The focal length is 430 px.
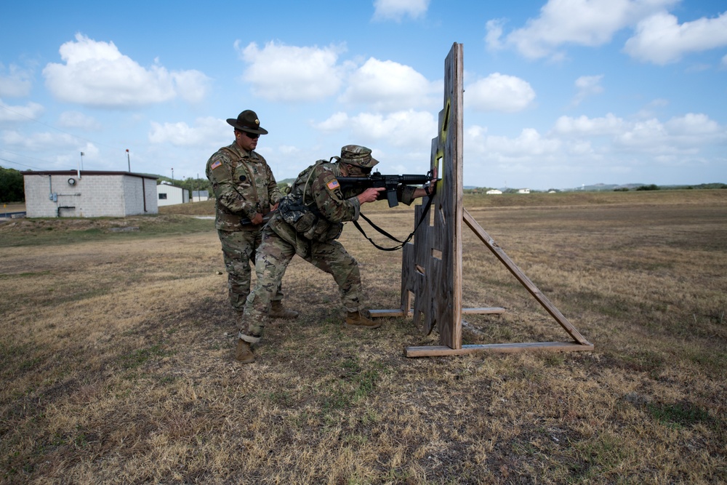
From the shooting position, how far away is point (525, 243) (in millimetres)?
13234

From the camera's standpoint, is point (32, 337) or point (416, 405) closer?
point (416, 405)

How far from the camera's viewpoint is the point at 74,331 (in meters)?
5.07

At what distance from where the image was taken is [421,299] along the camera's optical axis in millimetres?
4848

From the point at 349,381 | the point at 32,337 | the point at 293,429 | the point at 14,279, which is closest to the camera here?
the point at 293,429

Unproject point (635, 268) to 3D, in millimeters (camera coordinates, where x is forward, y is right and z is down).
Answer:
(8758, 5588, 539)

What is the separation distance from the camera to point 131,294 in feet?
23.2

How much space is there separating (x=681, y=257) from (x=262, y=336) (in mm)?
9668

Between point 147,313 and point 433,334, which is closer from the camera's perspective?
point 433,334

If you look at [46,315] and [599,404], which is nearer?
[599,404]

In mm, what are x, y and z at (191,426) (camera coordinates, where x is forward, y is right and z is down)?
(2930, -1184, 1266)

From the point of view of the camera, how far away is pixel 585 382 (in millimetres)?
3545

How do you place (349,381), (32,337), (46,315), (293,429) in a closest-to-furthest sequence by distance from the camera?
(293,429), (349,381), (32,337), (46,315)

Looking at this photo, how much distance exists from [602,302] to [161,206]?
5657 cm

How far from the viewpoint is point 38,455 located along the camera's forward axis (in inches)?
105

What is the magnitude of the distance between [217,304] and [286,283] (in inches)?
62.0

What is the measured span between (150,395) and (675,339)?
541 centimetres

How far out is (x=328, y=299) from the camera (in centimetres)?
644

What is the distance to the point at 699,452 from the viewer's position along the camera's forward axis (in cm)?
260

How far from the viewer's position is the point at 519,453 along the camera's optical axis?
2650 mm

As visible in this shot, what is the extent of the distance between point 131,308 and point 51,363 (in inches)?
79.5

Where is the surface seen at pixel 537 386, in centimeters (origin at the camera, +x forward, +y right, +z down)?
(348, 142, 118)

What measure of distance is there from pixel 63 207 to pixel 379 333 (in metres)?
31.3
